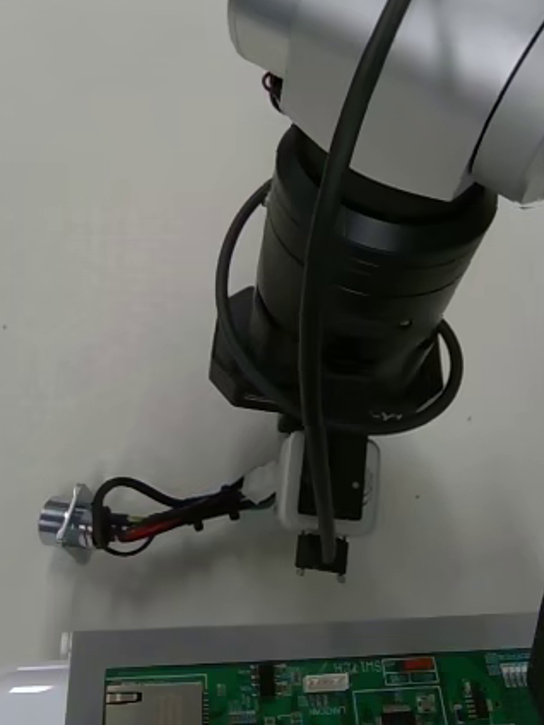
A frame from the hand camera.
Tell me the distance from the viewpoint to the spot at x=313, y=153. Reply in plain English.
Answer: The spot at x=313, y=153 appears at a camera distance of 24.5 centimeters.
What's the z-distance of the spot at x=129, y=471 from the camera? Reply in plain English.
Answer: From the lens, the spot at x=129, y=471 is about 39.4 centimeters away.
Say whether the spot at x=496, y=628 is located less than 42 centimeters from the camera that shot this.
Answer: Yes
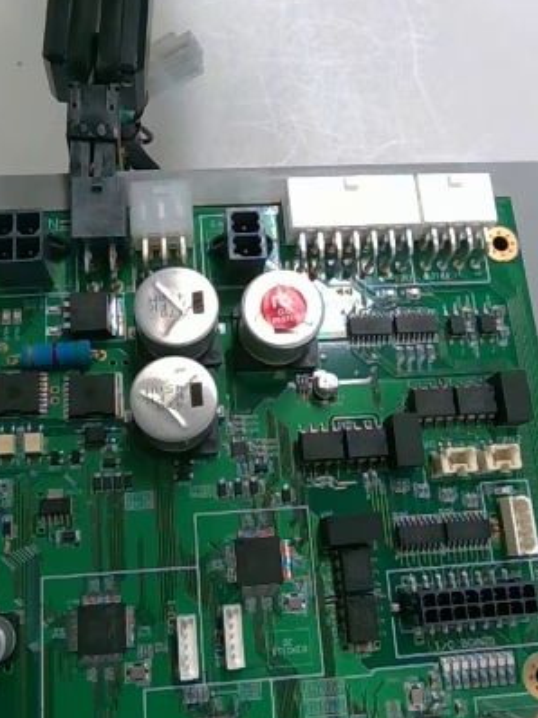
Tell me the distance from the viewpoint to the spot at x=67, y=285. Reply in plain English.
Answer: The spot at x=67, y=285 appears at a camera distance of 16.2 centimeters.
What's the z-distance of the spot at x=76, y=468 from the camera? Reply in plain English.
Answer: From the lens, the spot at x=76, y=468 is about 15.1 centimeters away.
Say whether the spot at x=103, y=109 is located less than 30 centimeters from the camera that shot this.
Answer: Yes
